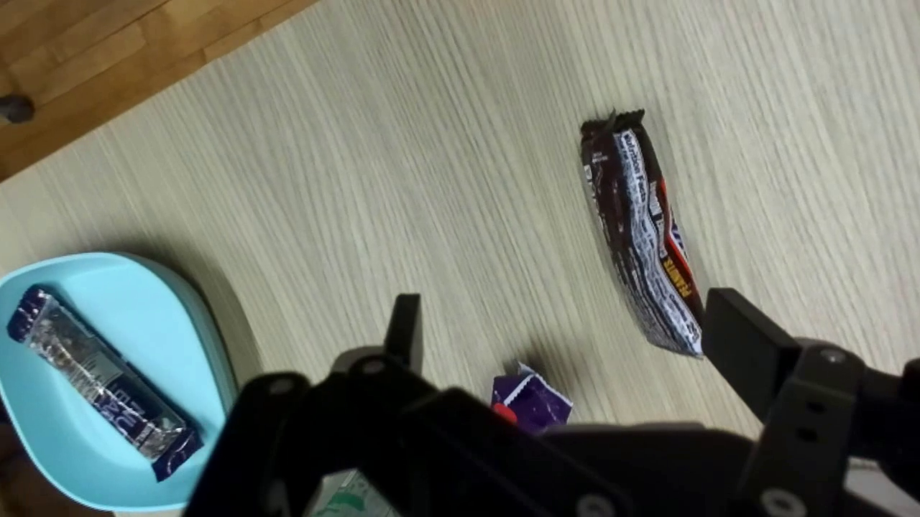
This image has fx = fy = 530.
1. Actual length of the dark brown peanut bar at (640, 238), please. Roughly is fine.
approx. 5 inches
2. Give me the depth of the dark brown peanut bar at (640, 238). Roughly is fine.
approx. 10 inches
